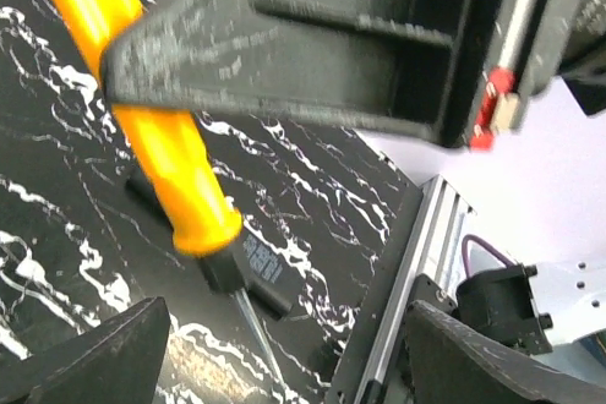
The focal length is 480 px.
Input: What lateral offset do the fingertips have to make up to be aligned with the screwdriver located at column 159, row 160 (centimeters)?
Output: left: 2.8 centimeters
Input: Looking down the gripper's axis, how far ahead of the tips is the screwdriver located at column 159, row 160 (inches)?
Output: ~0.2 inches
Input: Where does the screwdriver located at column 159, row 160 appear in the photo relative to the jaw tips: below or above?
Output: above
